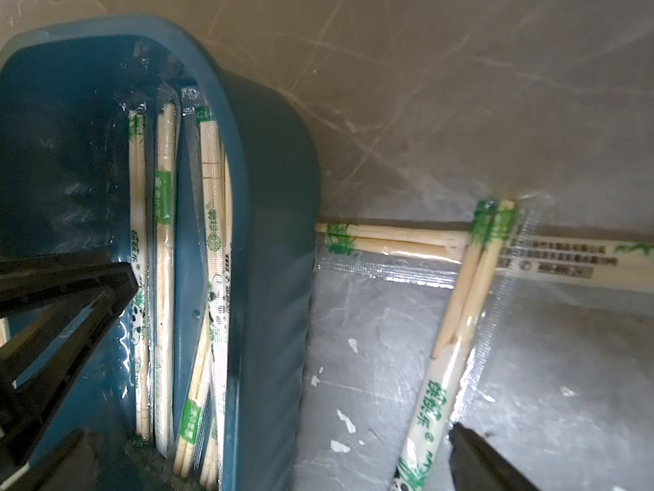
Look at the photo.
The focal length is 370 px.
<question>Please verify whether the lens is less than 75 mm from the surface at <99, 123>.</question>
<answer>No.</answer>
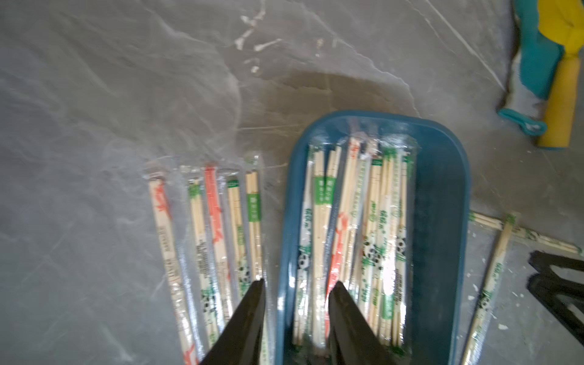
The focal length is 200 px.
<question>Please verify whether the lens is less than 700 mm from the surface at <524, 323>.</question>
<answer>Yes.</answer>
